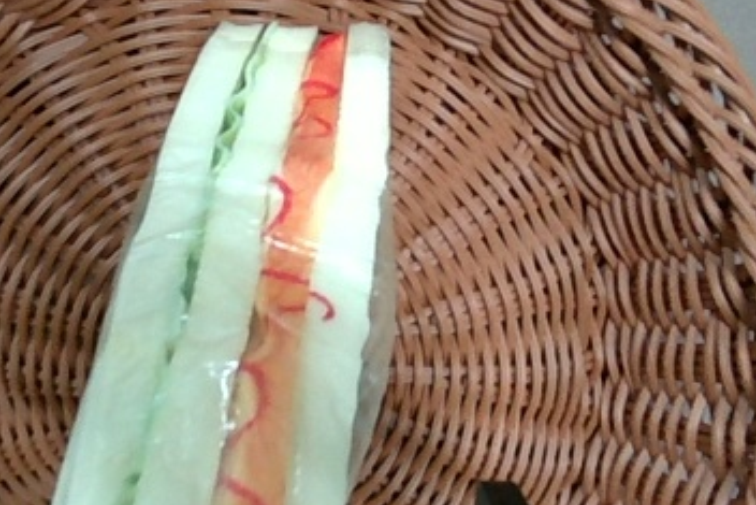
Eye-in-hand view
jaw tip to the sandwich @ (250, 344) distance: 3.2cm
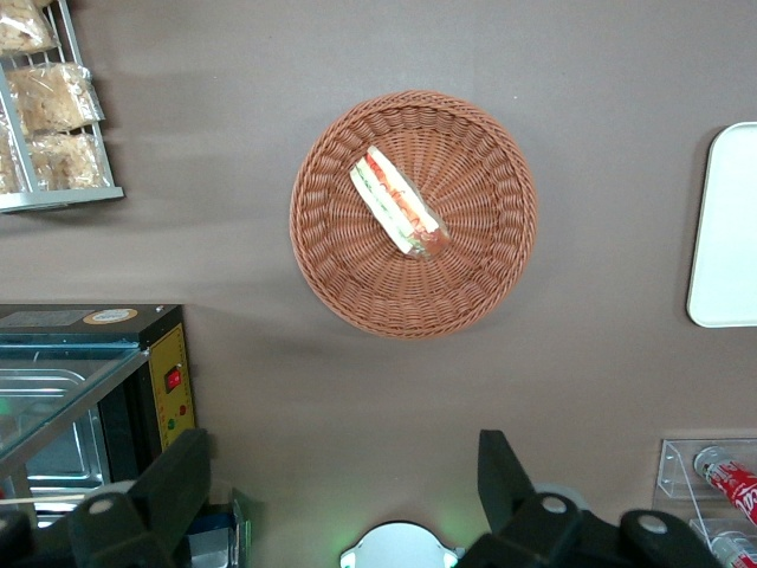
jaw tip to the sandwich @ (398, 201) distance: 36.8cm
